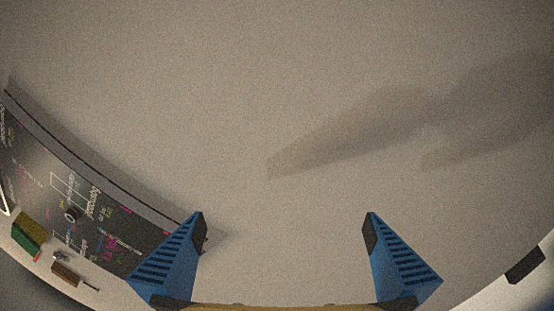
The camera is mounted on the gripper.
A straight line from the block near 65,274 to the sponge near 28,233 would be 14.6 cm long.
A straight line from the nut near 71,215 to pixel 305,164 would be 21.9 cm long.
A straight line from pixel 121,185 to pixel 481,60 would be 28.0 cm long.
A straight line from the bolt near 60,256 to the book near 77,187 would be 24.0 cm long.
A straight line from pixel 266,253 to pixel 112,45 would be 20.6 cm long.
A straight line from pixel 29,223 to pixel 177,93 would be 33.5 cm long.
